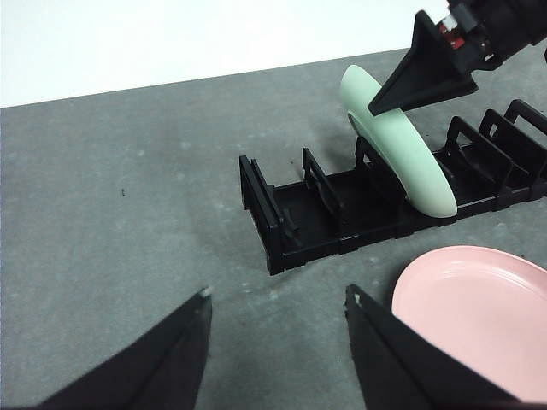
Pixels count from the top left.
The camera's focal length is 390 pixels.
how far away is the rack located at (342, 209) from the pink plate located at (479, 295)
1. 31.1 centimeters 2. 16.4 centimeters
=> 2.
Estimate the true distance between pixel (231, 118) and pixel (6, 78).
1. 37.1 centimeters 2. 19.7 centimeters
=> 1.
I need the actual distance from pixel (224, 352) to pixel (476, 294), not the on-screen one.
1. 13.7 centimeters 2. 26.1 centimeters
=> 2.
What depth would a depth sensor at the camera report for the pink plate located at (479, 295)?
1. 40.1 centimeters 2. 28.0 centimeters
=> 1.
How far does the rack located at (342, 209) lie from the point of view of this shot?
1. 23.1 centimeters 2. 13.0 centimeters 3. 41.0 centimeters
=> 3.
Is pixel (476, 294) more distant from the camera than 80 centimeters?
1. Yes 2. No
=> 2.
